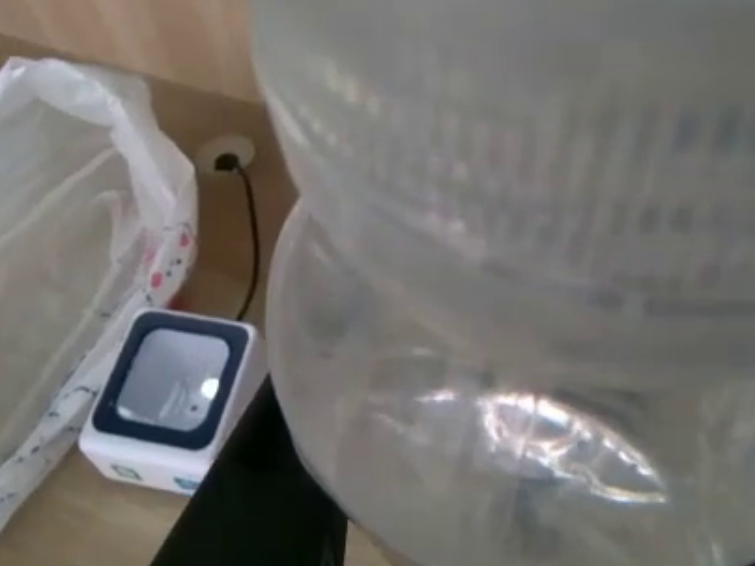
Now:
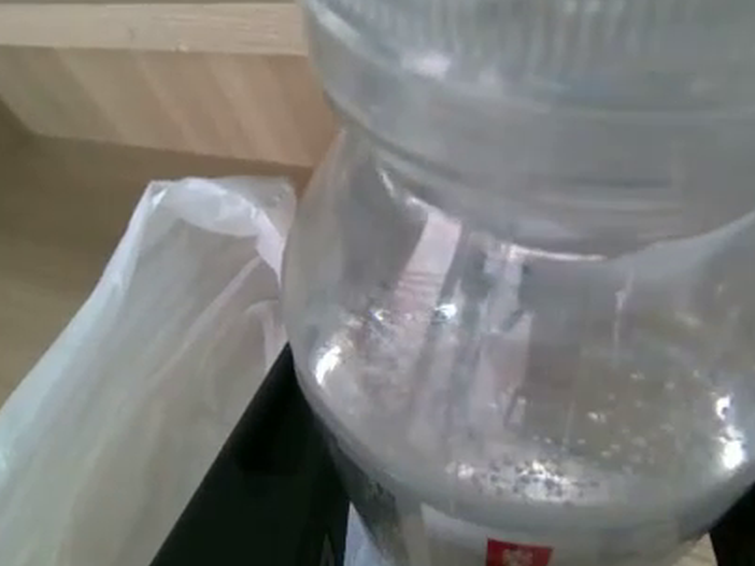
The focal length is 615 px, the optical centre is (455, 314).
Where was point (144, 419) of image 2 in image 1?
out of view
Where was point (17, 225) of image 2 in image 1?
out of view
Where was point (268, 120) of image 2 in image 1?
[134, 29]
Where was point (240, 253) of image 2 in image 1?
[95, 140]
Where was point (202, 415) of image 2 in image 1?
[44, 281]
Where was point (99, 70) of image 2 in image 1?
out of view
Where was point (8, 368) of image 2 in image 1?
out of view
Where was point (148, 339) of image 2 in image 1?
out of view
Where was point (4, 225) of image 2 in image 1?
out of view
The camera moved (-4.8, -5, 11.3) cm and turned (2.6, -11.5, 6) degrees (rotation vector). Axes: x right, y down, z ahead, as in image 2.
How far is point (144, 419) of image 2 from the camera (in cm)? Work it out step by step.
Same point in image 1: out of view, so can't triangulate
Depth: about 46.0 cm
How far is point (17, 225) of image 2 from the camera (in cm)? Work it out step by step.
Same point in image 1: out of view, so can't triangulate
Depth: about 72.6 cm
